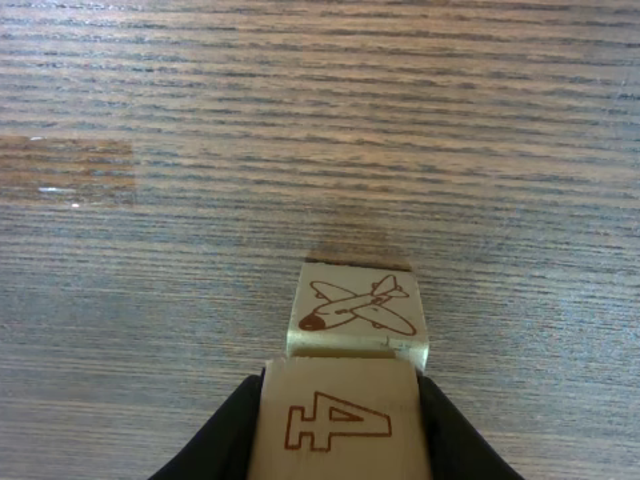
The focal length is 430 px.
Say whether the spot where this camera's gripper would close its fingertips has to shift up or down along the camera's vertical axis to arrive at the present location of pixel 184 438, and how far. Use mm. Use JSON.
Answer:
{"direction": "down", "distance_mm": 36}

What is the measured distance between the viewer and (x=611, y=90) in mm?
90

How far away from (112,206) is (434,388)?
0.09 meters

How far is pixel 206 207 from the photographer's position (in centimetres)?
11.2

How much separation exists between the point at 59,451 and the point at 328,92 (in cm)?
16.4

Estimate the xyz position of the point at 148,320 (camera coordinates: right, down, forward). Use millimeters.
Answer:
(-51, 24, 131)

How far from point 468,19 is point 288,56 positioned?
0.04 meters

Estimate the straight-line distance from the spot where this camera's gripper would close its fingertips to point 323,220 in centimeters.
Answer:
4.3

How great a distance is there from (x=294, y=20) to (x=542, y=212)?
73 mm

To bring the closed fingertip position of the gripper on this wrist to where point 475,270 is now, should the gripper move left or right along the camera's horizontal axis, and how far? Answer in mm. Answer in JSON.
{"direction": "right", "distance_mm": 37}

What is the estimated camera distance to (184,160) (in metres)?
0.11

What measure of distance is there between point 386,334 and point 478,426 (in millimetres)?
75

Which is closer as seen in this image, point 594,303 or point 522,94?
point 522,94

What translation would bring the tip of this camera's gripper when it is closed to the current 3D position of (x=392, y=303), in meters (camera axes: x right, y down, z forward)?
(0.013, -0.020, 0.007)

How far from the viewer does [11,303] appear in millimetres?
133

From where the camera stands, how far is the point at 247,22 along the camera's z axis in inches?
3.57

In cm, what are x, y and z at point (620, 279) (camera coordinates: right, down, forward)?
(8.1, 1.1, 11.1)

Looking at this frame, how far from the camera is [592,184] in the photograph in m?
0.10

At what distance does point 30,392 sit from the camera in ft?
0.49

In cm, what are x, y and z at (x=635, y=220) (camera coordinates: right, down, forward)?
(7.9, -0.5, 10.3)

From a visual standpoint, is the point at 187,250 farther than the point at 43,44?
Yes

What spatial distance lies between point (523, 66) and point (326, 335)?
0.233ft

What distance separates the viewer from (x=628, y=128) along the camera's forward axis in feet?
0.31

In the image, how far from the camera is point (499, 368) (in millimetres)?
129

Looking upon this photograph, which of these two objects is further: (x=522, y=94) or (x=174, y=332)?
(x=174, y=332)
